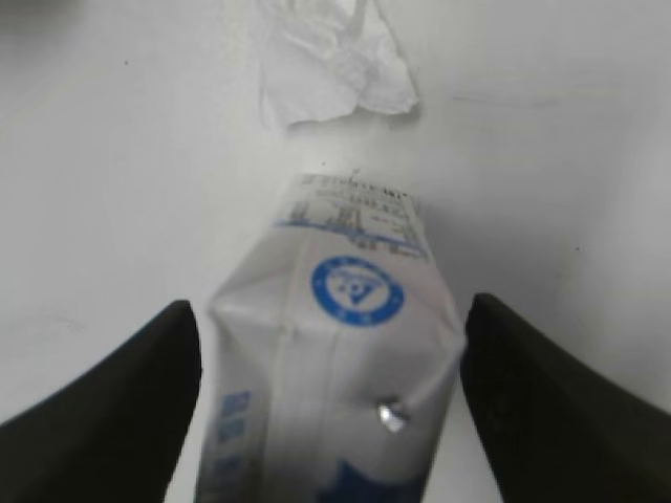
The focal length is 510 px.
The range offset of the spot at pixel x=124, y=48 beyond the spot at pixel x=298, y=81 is 22 millimetres.
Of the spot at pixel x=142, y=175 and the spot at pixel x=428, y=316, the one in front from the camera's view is the spot at pixel x=428, y=316.
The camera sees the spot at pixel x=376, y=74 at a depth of 139 millimetres.
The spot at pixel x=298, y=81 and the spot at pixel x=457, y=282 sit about 84 millimetres from each other.
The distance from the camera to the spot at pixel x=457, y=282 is 174 millimetres.
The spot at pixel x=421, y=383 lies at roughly 71 millimetres from the camera.
